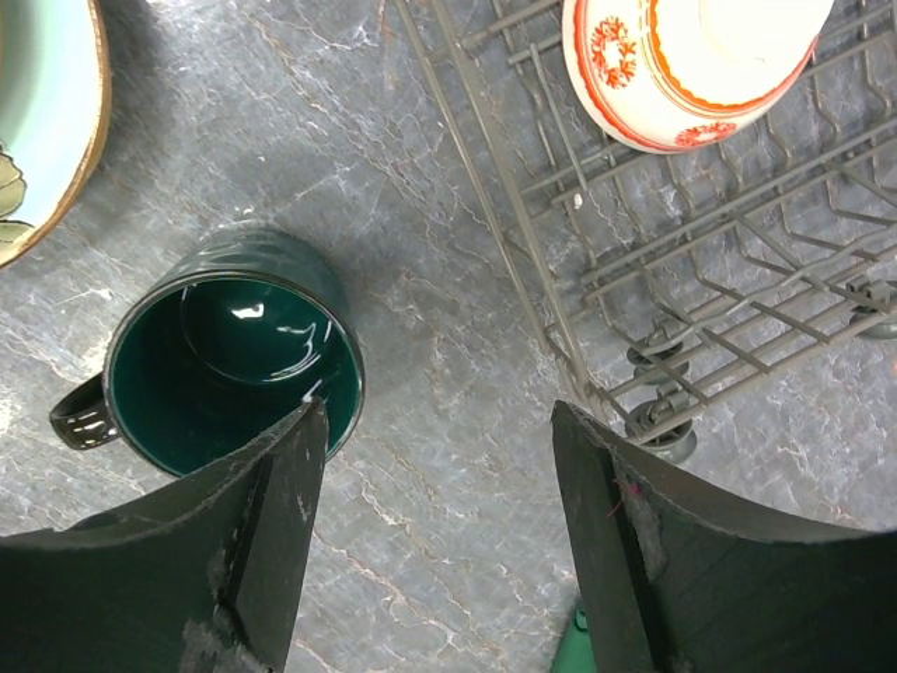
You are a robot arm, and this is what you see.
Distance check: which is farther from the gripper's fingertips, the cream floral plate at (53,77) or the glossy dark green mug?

cream floral plate

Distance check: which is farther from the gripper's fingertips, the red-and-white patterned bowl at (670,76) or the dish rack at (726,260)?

dish rack

